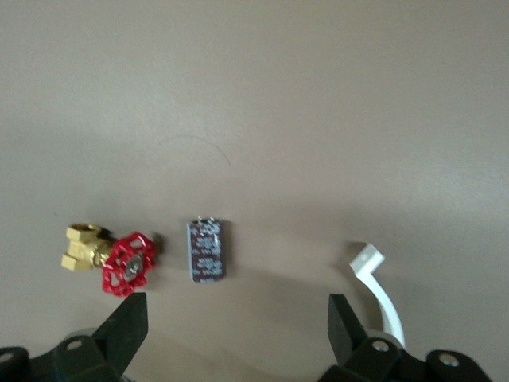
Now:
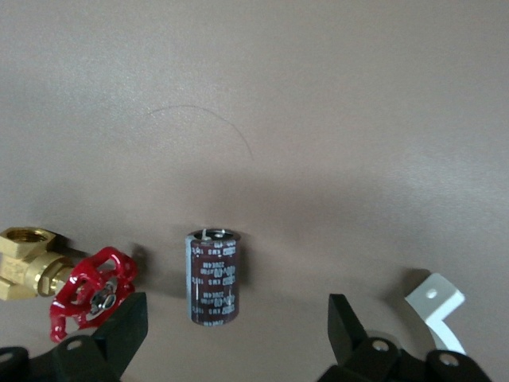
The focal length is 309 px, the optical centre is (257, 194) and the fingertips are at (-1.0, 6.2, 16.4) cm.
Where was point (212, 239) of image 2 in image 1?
[204, 223]
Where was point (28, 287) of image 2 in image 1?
[86, 261]
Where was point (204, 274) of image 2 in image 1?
[199, 246]
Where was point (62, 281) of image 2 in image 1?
[107, 255]
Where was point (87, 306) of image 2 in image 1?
[125, 269]
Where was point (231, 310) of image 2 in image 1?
[219, 272]
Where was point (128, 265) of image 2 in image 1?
[149, 246]
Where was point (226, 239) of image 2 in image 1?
[213, 223]
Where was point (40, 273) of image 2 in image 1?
[94, 251]
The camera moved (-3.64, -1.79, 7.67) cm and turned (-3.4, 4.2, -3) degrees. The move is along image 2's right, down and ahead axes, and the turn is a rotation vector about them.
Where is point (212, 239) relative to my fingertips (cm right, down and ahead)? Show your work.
In image 1: (204, 223)
Lens distortion: small
Without the rotation = (204, 223) rotated by (3.4, -4.2, 3) degrees = (180, 201)
Parallax in y = 201 - 239 = -38 px
Pixels from centre = 201 - 194 = 7 px
Depth = (focal length * move down - pixels from centre * move ahead) / parallax = (309 * (-1.79) - 7 * 7.67) / (-38) = (-553.11 - 53.69) / (-38) = -606.8 / (-38) = 16.0 cm
Right of the camera = (x - centre x) * depth / focal length = (212 - 257) * 16.0 / 309 = -2.3 cm
Down from the camera = (y - centre y) * depth / focal length = (239 - 194) * 16.0 / 309 = 2.3 cm
From the fingertips = (right, down, depth) - fingertips = (-2.3, 2.3, 16.0) - (-1.0, 6.2, 16.4) = (-1.3, -3.9, -0.4) cm
Between the fingers? no
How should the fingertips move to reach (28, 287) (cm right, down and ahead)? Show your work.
In image 1: (86, 261)
Lens distortion: small
Without the rotation = (86, 261) rotated by (3.4, -4.2, 3) degrees = (54, 235)
Parallax in y = 235 - 287 = -52 px
Pixels from centre = 235 - 194 = 41 px
Depth = (focal length * move down - pixels from centre * move ahead) / parallax = (309 * (-1.79) - 41 * 7.67) / (-52) = (-553.11 - 314.47) / (-52) = -867.58 / (-52) = 16.7 cm
Right of the camera = (x - centre x) * depth / focal length = (28 - 257) * 16.7 / 309 = -12.4 cm
Down from the camera = (y - centre y) * depth / focal length = (287 - 194) * 16.7 / 309 = 5.0 cm
From the fingertips = (right, down, depth) - fingertips = (-12.4, 5.0, 16.7) - (-1.0, 6.2, 16.4) = (-11.4, -1.2, 0.3) cm
Between the fingers? no
